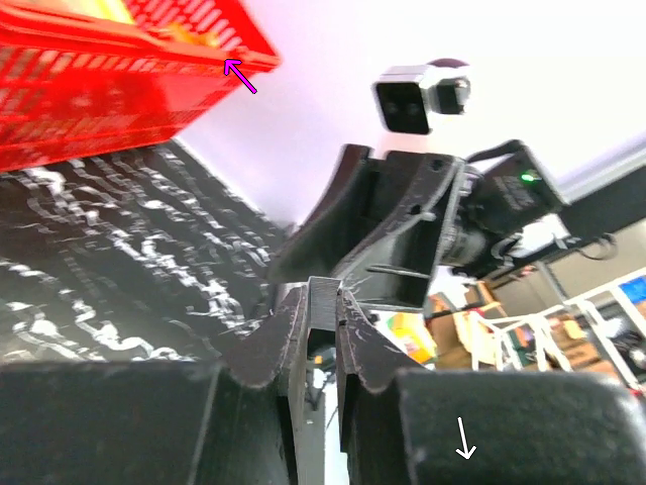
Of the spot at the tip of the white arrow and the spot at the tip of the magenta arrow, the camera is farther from the spot at the tip of the magenta arrow.
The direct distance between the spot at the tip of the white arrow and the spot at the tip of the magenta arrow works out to 0.498m.
